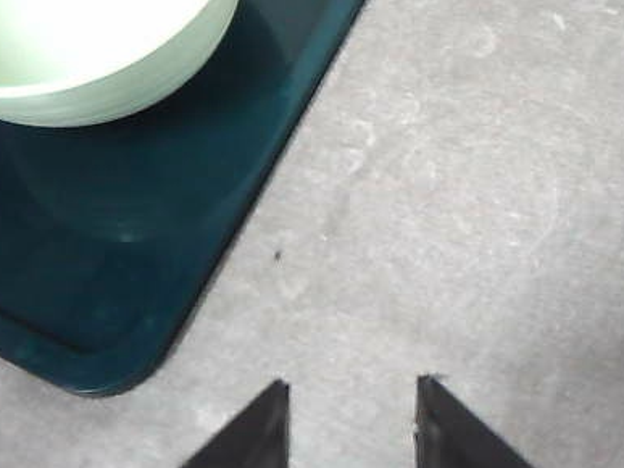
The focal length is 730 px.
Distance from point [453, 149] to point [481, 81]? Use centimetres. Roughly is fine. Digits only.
3
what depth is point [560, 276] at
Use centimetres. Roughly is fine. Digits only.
25
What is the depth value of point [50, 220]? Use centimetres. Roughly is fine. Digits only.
27
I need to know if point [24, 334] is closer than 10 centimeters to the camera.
No.
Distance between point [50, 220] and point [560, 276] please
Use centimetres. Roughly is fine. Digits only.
18
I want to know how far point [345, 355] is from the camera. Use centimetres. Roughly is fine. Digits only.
24
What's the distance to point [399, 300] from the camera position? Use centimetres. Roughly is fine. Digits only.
25
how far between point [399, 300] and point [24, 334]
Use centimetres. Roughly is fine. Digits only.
13
